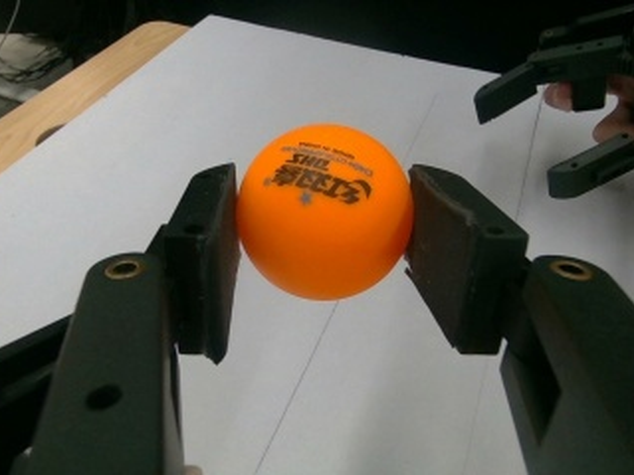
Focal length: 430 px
Between the surface at (161, 68) and the surface at (426, 129), the one more in the foreground is the surface at (426, 129).
The distance between the lens and the surface at (422, 84) is 43.8 cm.
From the look of it, the surface at (369, 386) is 23.8 cm from the camera.
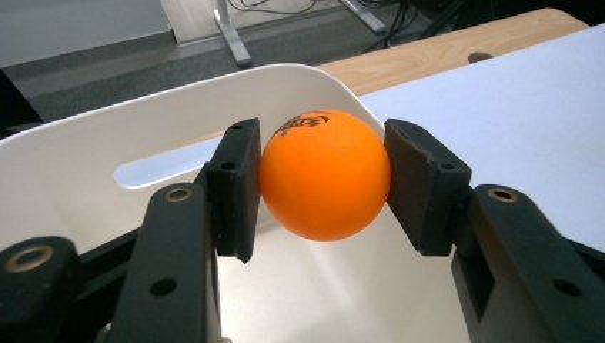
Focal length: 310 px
Between the surface at (43, 259) and the surface at (377, 285), the one more in the foreground is the surface at (43, 259).
The distance between the lens and the surface at (474, 202) is 7.3 cm.
From the look of it, the surface at (558, 86) is 40.8 cm from the camera.
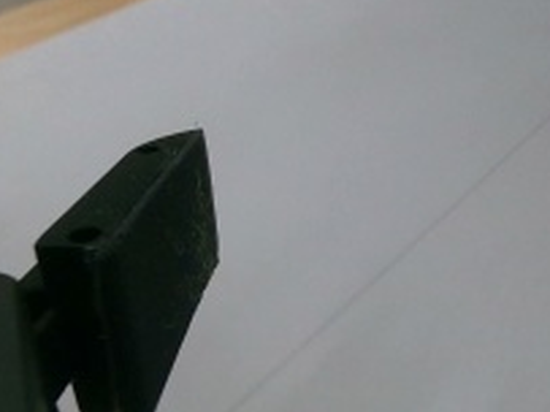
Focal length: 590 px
Between the surface at (334, 380) and the surface at (369, 150), the one more in the foreground is the surface at (334, 380).
The distance between the lens and the surface at (537, 367) is 22.3 cm.
From the look of it, the surface at (115, 101) is 37.4 cm from the camera.
